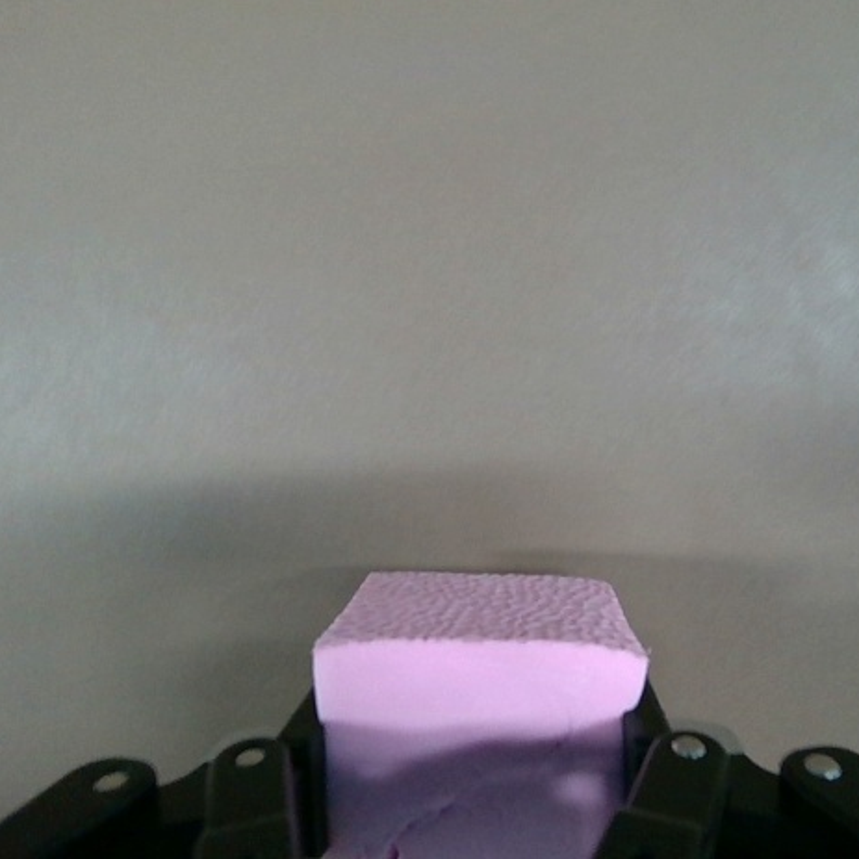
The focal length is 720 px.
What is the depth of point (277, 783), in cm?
10.7
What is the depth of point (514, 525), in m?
0.23
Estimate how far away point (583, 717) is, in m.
0.12
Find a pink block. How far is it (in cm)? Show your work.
Location: (475, 692)
Edges: (320, 716), (620, 716)
Span in the image = 620 − 320 = 300 px
Real span ≈ 5.3 cm
Distance = focal length × real span / span in the image = 720 × 5.3 / 300 = 12.7 cm
